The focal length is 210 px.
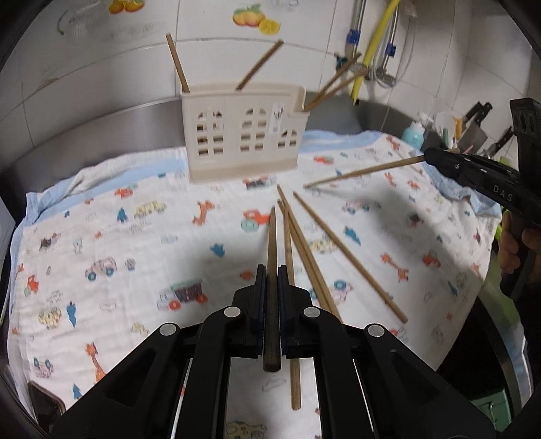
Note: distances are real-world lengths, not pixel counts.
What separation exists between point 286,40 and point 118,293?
509 mm

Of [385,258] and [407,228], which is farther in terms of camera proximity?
[407,228]

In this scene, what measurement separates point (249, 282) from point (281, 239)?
70mm

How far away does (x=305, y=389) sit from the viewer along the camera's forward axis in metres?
0.138

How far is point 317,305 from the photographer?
0.200 meters

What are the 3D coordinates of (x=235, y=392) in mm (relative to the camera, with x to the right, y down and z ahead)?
(-32, 149, 130)

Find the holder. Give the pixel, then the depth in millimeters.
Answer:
(242, 135), 277 millimeters

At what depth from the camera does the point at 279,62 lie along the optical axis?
347 millimetres

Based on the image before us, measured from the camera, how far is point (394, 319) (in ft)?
0.623

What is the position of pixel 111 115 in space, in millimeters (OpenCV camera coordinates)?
(-273, -173, 239)

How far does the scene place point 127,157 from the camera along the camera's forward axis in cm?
29.3

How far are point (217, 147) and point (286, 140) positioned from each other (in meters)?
0.110

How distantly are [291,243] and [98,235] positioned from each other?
0.867 feet

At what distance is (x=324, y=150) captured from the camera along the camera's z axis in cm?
44.2

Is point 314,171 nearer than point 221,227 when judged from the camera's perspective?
No

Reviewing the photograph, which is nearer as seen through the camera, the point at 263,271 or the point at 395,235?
the point at 263,271

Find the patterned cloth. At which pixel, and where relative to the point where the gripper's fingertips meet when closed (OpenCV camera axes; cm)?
(101, 236), offset (-23.1, -1.0, 8.1)

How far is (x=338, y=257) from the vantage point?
24.6cm

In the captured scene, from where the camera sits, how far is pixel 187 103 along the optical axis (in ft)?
0.705
